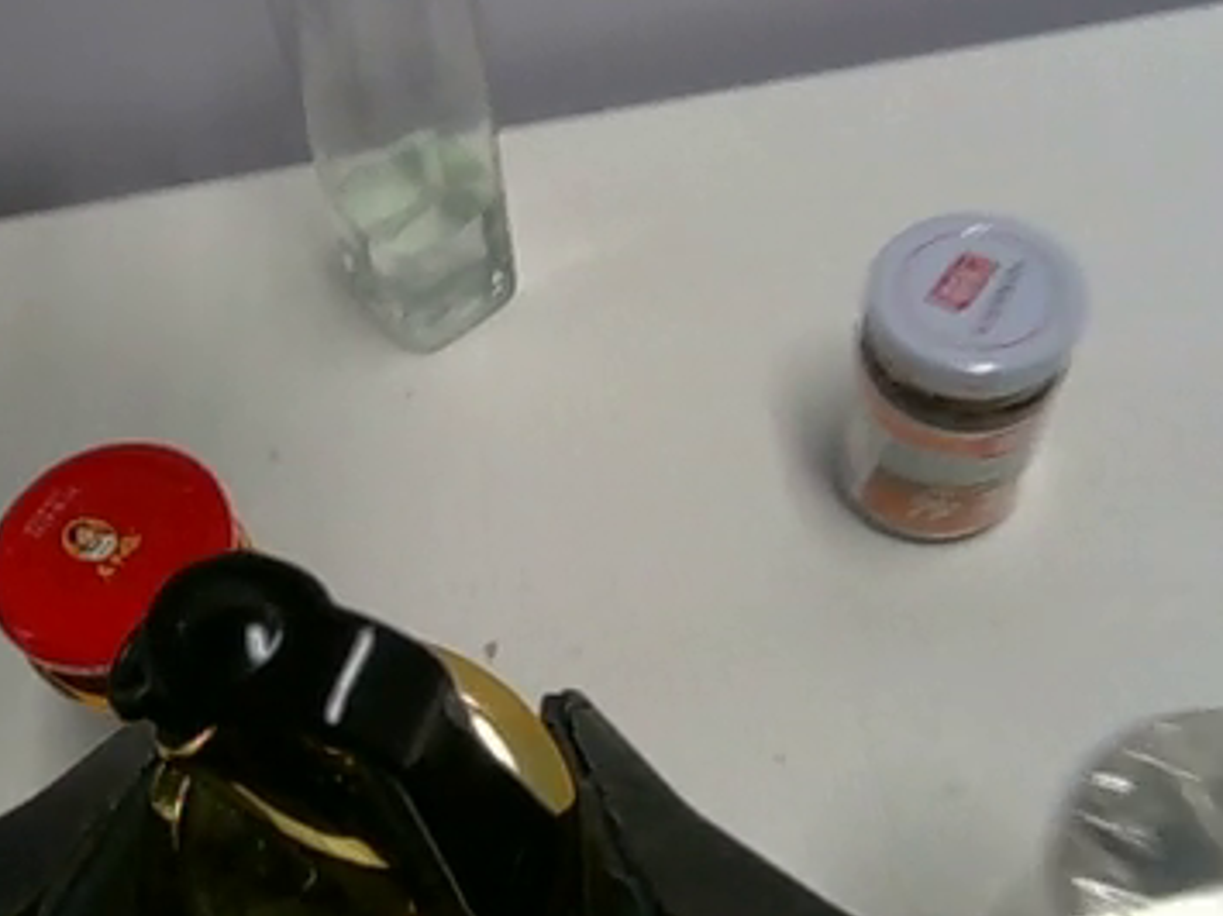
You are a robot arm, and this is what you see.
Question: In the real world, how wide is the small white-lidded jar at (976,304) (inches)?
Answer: About 2.2 inches.

